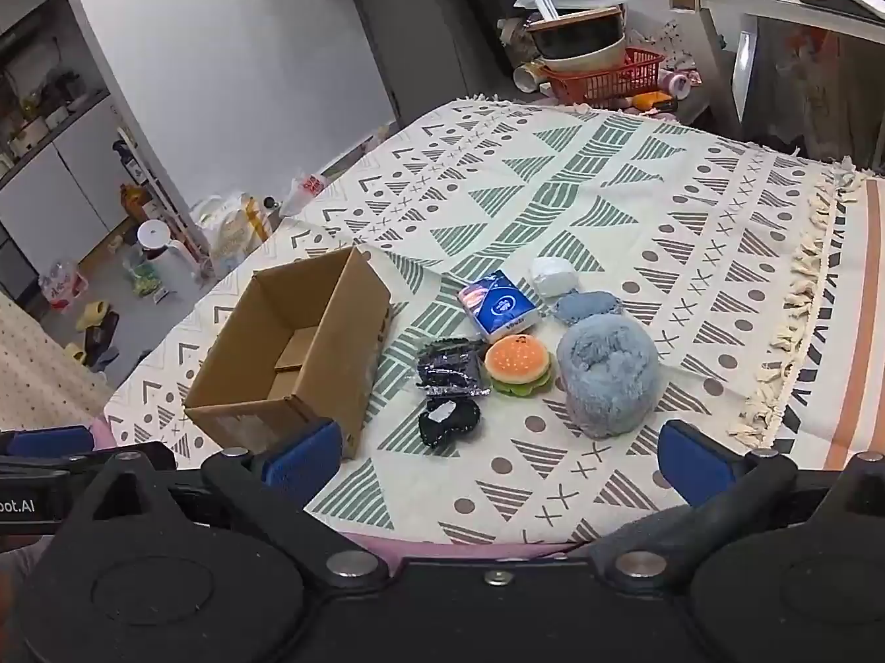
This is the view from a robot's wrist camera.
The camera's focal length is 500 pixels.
Operator: right or left: where does the red basket at (639, 74) have to go to get to the cardboard box at (258, 387)?
Robot: Left.
Operator: Which direction on screen, down or up, brings the fuzzy grey-blue plush at (606, 355) to the red basket at (639, 74)?
Robot: Up.
Operator: Quick one: is the red basket at (639, 74) closer to the lens than the cardboard box at (258, 387), or farther?
Robot: Farther.
Operator: Given that the cardboard box at (258, 387) won't move, must the fuzzy grey-blue plush at (606, 355) go left or right to reach it?
Robot: Left.
Operator: In the wrist camera image, which vertical direction is the red basket at (639, 74) from the cardboard box at (258, 387)? Reply with down or up.
Robot: Up.
